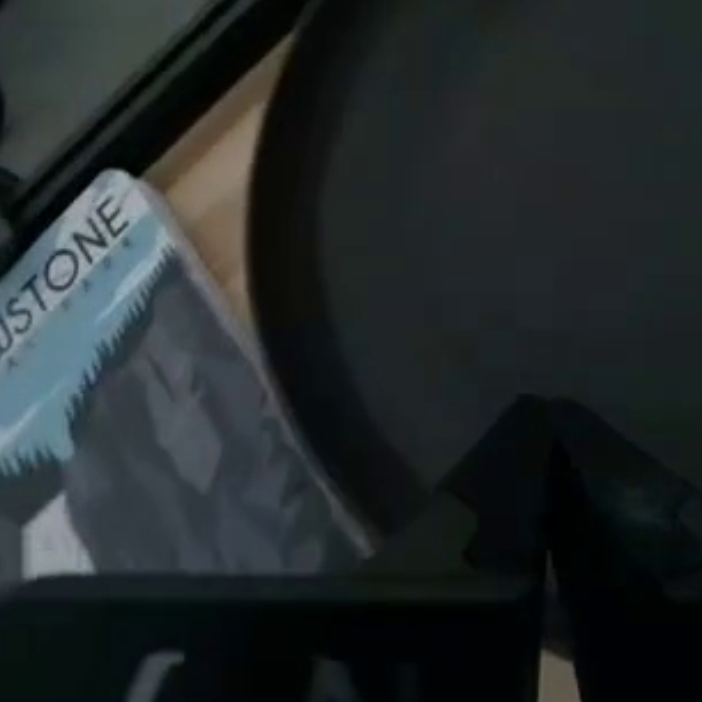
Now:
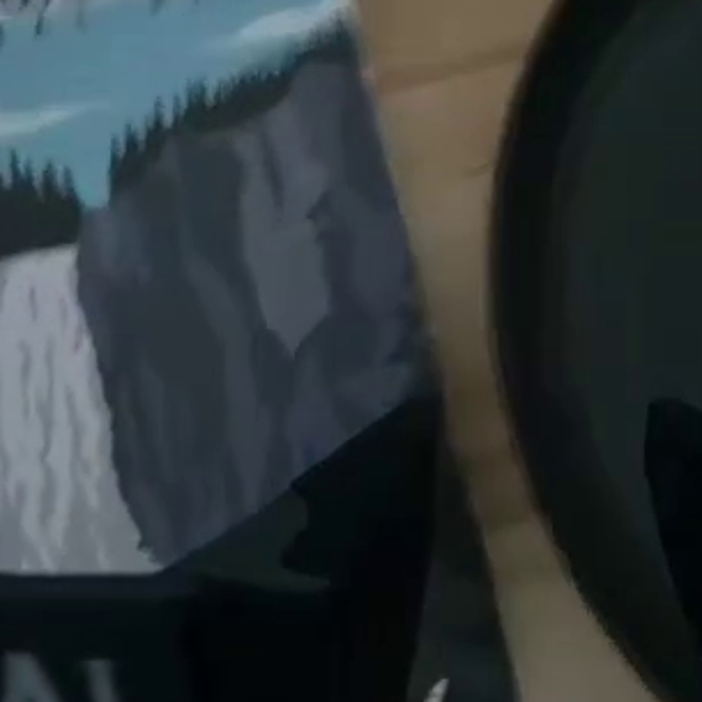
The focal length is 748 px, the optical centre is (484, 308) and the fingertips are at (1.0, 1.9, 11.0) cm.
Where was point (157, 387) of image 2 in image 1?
[129, 561]
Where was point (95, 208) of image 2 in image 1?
[67, 459]
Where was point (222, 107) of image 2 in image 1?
[119, 350]
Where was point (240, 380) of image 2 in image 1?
[180, 529]
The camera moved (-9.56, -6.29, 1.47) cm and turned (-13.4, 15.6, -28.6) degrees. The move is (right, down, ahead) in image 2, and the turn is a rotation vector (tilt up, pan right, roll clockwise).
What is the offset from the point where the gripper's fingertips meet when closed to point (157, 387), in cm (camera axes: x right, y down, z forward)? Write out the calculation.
Match in image 1: (129, 561)
Lens distortion: small
Without the rotation = (129, 561) rotated by (13.4, -15.6, 28.6) degrees = (-199, 126)
Shift in x = -199 − 157 = -356 px
Pixels from centre = -199 − 484 = -683 px
Depth = (focal length × move right − pixels from centre × move ahead) / shift = (748 × (-9.56) − (-683) × 1.47) / (-356) = (-7150.88 − (-1004.01)) / (-356) = -6146.87 / (-356) = 17.3 cm
Right of the camera = (x − centre x) × depth / focal length = (157 − 484) × 17.3 / 748 = -7.6 cm
Down from the camera = (y − centre y) × depth / focal length = (387 − 308) × 17.3 / 748 = 1.8 cm
Offset = (right, down, depth) − fingertips = (-7.6, 1.8, 17.3) − (1.0, 1.9, 11.0) = (-8.6, -0.1, 6.3) cm
Between the fingers? no
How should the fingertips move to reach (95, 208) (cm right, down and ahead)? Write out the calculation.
Match in image 1: (67, 459)
Lens distortion: small
Without the rotation = (67, 459) rotated by (13.4, -15.6, 28.6) degrees = (-241, -28)
Shift in x = -241 − 95 = -336 px
Pixels from centre = -241 − 484 = -725 px
Depth = (focal length × move right − pixels from centre × move ahead) / shift = (748 × (-9.56) − (-725) × 1.47) / (-336) = (-7150.88 − (-1065.75)) / (-336) = -6085.13 / (-336) = 18.1 cm
Right of the camera = (x − centre x) × depth / focal length = (95 − 484) × 18.1 / 748 = -9.4 cm
Down from the camera = (y − centre y) × depth / focal length = (208 − 308) × 18.1 / 748 = -2.4 cm
Offset = (right, down, depth) − fingertips = (-9.4, -2.4, 18.1) − (1.0, 1.9, 11.0) = (-10.4, -4.3, 7.1) cm
Between the fingers? no
